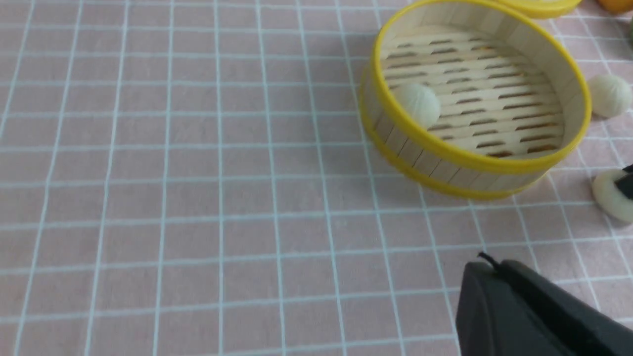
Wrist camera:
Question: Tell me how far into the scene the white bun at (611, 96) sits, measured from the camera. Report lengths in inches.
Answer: 19 in.

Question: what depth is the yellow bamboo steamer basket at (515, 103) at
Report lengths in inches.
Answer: 19 in.

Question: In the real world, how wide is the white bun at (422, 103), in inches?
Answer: 2 in.

